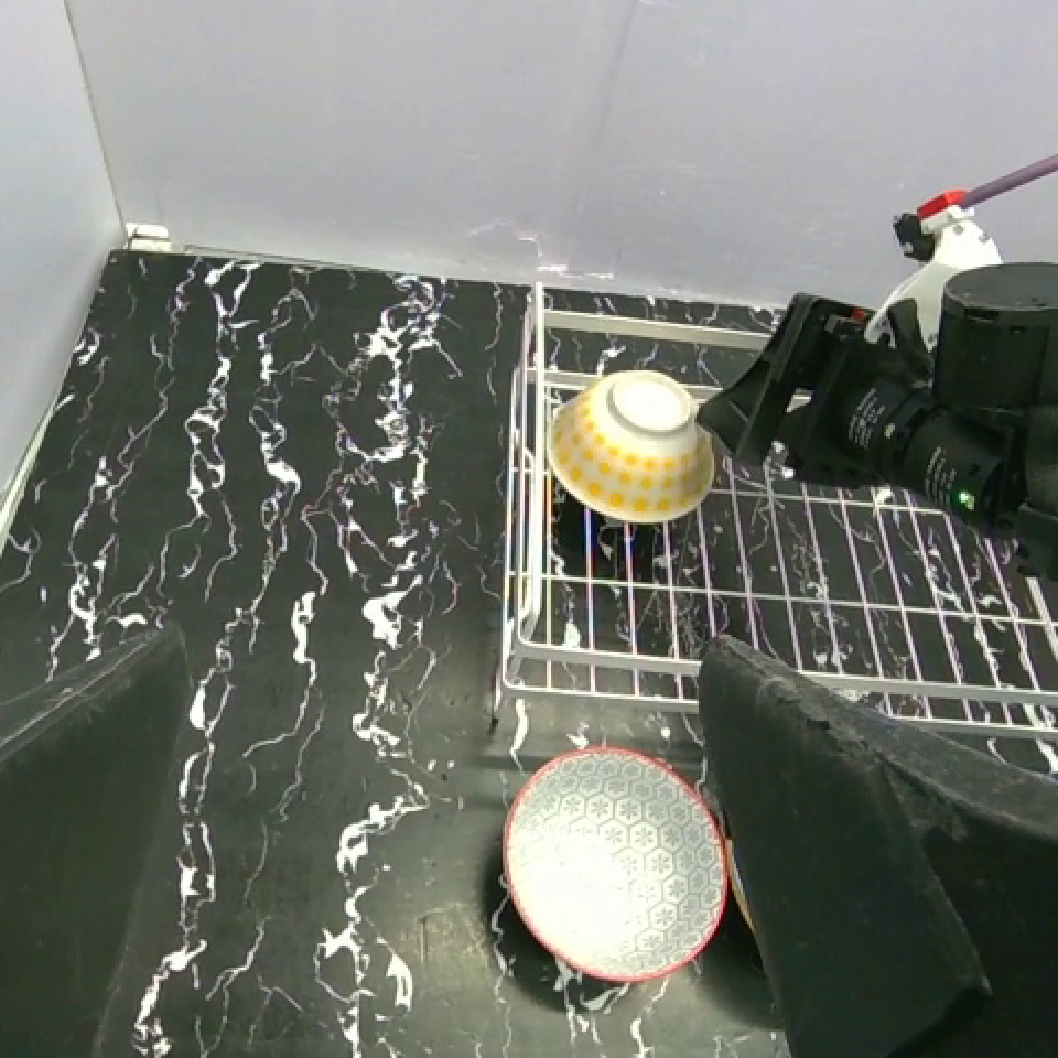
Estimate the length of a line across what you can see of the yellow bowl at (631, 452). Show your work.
Physical span ~ 10.1 cm
Edges: (631, 371), (631, 521)
Span in the image = 521 - 371 = 150 px
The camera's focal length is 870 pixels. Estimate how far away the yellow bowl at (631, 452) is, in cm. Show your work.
Depth = focal length * physical span / span in the image = 870 * 10.1 / 150 = 58.6 cm
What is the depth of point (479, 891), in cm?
48.2
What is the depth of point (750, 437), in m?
0.500
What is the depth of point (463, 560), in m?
0.604
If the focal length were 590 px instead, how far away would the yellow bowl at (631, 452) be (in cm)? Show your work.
Depth = focal length * physical span / span in the image = 590 * 10.1 / 150 = 39.7 cm
